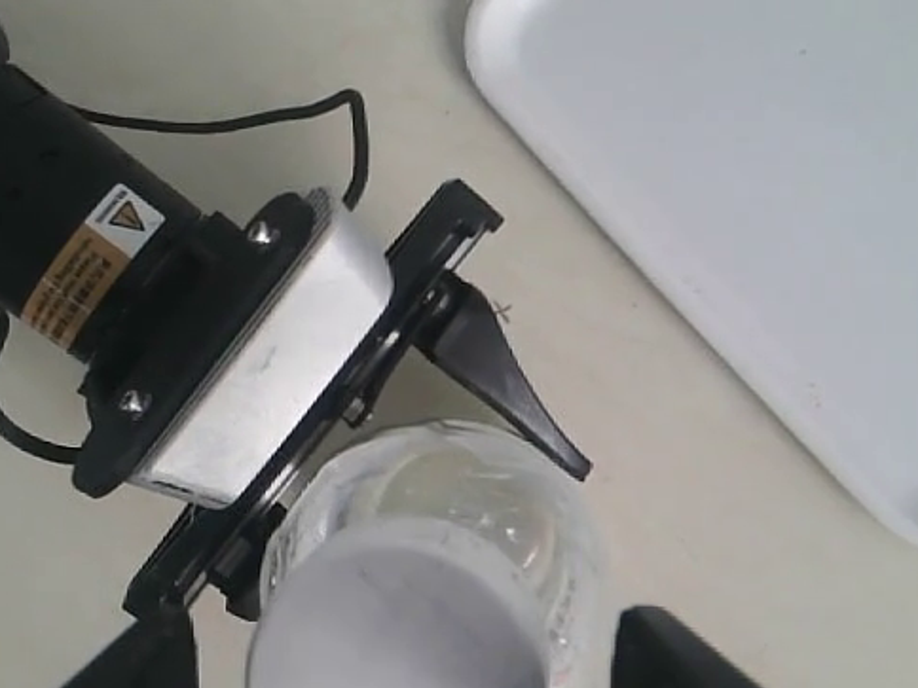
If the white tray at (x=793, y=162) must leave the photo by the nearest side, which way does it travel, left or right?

right

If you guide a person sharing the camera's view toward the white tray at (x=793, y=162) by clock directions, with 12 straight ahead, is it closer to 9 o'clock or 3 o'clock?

3 o'clock

